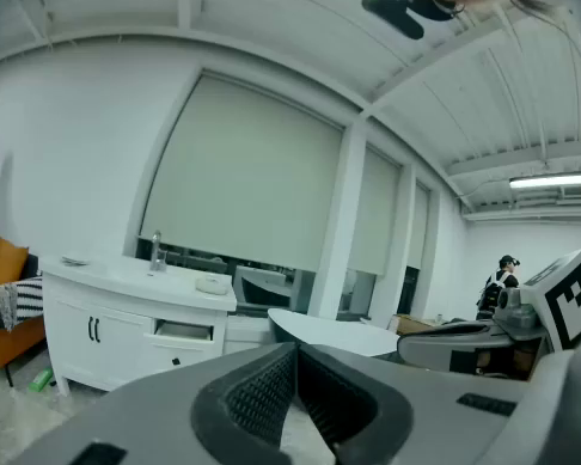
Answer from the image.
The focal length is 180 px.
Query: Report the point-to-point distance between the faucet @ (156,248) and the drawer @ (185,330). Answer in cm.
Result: Around 56 cm.
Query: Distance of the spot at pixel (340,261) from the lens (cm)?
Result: Around 160 cm.
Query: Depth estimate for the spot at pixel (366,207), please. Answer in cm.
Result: Around 198 cm.
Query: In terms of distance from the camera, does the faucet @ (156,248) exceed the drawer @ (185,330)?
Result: Yes.
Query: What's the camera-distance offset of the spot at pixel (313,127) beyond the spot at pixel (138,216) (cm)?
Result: Around 66 cm.
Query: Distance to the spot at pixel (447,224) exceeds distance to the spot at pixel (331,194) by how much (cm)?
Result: Around 70 cm.
